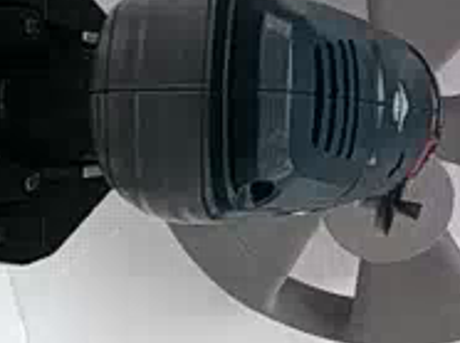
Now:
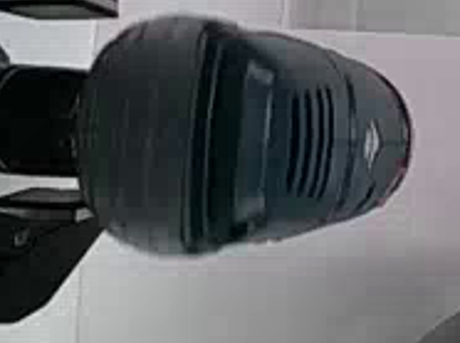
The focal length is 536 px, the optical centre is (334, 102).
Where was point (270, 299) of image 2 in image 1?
out of view
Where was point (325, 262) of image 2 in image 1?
out of view
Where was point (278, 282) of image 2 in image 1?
out of view
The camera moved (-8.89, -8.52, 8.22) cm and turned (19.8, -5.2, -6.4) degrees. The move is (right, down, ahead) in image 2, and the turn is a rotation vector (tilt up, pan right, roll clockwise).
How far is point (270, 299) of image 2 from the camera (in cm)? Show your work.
In image 1: out of view, so can't triangulate
Depth by eye ~ 29.4 cm
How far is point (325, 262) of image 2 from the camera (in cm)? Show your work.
In image 1: out of view, so can't triangulate
Depth by eye ~ 29.2 cm
